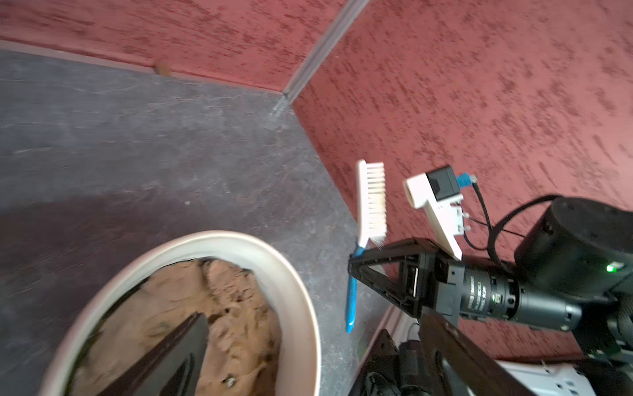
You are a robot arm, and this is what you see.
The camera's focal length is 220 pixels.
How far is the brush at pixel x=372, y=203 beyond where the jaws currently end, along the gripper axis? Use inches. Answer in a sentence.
Moving straight along its axis, the tool tip reaches the level of the brush at pixel x=372, y=203 after 6.2 in.
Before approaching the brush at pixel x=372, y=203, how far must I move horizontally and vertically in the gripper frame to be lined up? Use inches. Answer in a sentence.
Aligning the claw with the brush at pixel x=372, y=203 in the gripper's frame takes 2.6 in right and 1.2 in down.
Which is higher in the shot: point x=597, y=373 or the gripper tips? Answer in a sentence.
The gripper tips are higher in the shot.
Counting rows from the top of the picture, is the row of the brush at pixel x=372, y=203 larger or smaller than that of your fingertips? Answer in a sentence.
The row number is smaller for the brush at pixel x=372, y=203.
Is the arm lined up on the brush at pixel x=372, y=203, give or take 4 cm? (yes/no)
No
